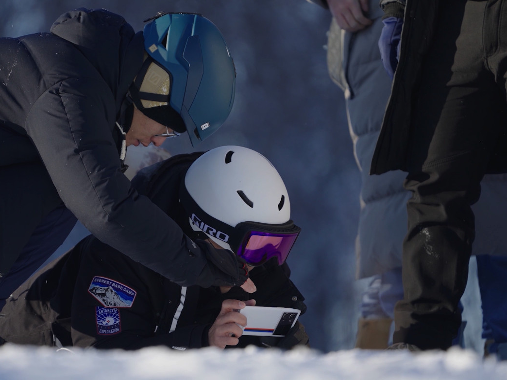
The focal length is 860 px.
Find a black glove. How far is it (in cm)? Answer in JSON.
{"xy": [219, 267], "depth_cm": 166.0}
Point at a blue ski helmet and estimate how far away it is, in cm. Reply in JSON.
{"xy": [193, 69], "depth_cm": 170.5}
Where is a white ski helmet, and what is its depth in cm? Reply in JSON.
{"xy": [239, 202], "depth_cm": 199.0}
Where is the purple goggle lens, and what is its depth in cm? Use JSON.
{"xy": [266, 247], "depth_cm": 197.1}
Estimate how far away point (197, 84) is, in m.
1.72
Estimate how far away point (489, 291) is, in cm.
213.1
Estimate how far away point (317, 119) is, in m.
2.66
